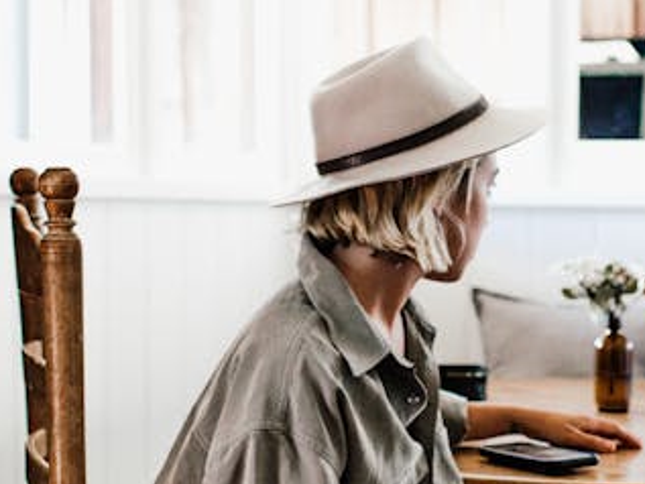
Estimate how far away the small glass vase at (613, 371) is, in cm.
302.1
